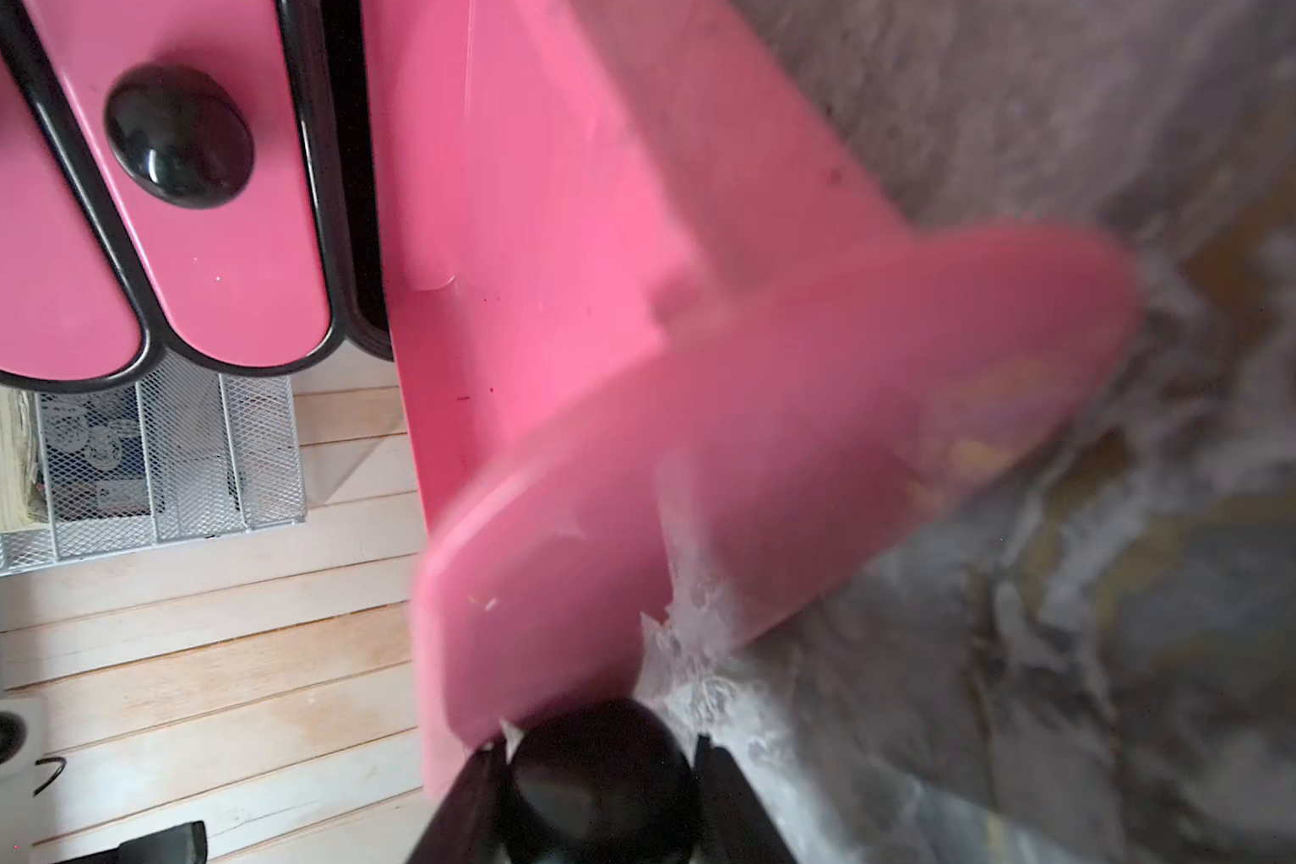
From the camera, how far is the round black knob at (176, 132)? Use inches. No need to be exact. 6 in
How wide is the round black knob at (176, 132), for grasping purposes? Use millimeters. 30 mm
